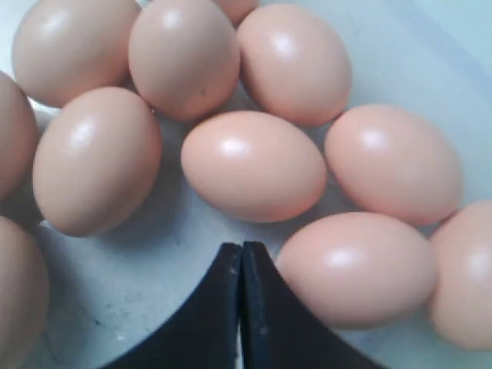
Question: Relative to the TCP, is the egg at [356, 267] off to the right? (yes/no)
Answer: yes

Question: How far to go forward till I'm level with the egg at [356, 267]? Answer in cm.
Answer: 0.6cm more.

